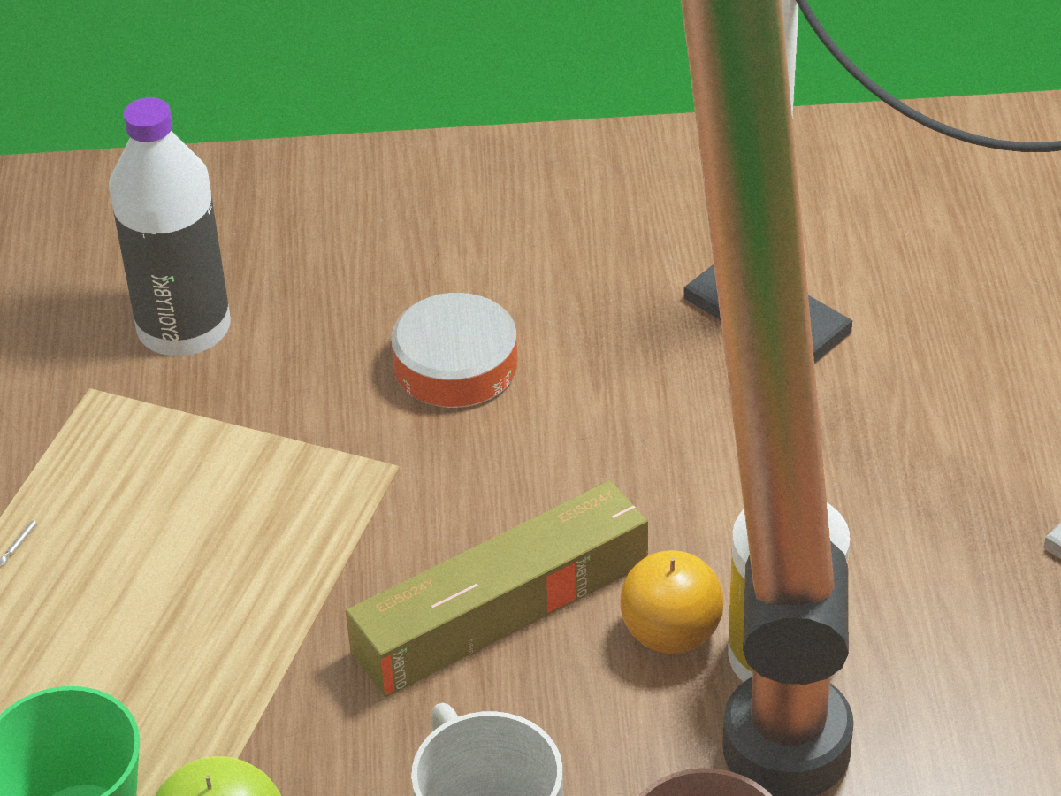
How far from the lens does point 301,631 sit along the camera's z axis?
1.582 m

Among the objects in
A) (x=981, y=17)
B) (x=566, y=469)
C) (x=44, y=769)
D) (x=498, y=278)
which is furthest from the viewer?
(x=981, y=17)

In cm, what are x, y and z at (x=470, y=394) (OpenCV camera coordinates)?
(-4.0, -0.2, 170.6)

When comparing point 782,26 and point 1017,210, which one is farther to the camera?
point 1017,210

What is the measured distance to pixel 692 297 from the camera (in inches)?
69.97

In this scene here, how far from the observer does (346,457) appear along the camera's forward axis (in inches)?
66.41

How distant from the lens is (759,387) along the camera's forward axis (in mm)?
1264

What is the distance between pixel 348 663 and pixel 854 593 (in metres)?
0.319

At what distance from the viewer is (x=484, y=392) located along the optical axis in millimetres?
1710

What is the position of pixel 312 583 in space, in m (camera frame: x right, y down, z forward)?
(-0.138, 0.117, 1.610)

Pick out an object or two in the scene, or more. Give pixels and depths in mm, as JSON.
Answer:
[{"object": "can", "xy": [454, 349], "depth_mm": 1708}, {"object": "bottle", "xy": [168, 236], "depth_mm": 1685}]

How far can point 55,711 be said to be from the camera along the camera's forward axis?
1.464m

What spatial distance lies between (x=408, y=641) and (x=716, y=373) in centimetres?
33.4

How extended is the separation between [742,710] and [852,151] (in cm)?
56.4

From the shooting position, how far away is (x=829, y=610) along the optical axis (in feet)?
4.532

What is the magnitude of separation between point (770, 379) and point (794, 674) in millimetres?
219

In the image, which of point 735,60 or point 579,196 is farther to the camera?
point 579,196

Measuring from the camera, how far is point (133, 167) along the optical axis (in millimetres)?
1664
